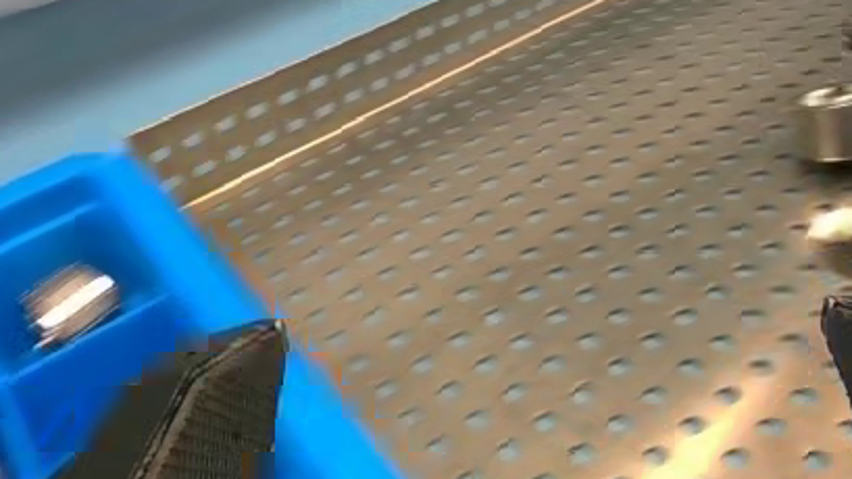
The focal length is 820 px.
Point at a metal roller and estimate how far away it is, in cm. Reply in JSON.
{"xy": [846, 115], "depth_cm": 30.6}
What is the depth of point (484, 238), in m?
0.31
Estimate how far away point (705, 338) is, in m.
0.26
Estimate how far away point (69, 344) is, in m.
0.23
